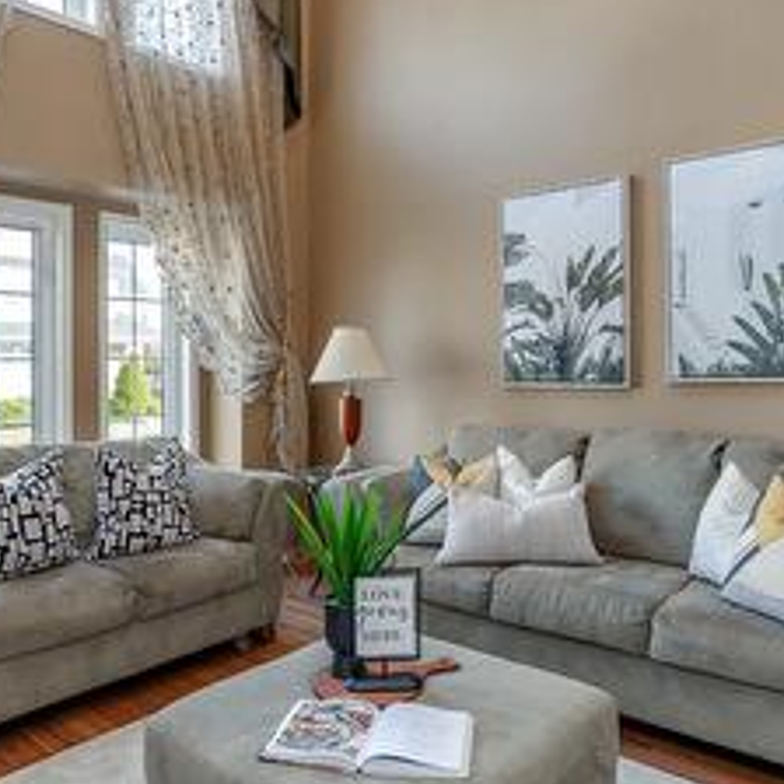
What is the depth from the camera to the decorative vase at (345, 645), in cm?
197.1
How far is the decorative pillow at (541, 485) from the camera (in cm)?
320.9
